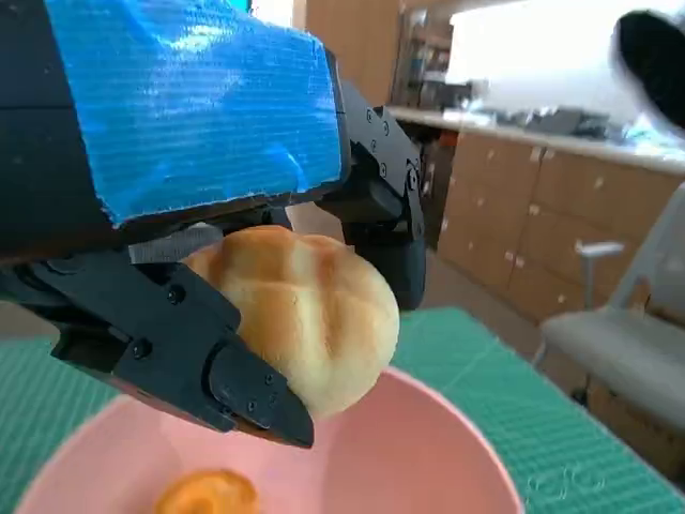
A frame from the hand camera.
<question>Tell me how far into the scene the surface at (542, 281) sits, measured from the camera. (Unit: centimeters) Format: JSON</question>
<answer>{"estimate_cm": 178.5}</answer>
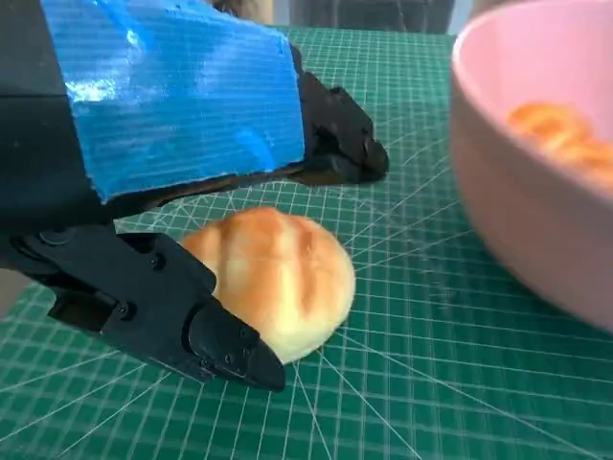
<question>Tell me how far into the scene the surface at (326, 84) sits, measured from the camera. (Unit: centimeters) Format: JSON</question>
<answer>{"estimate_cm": 32.4}</answer>
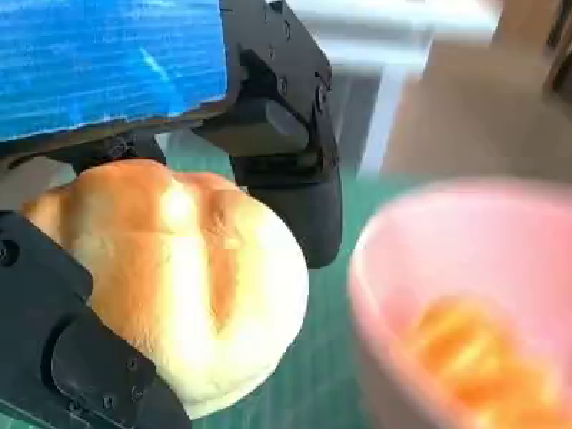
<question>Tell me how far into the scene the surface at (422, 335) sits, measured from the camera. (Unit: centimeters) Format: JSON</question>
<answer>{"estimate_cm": 25.2}</answer>
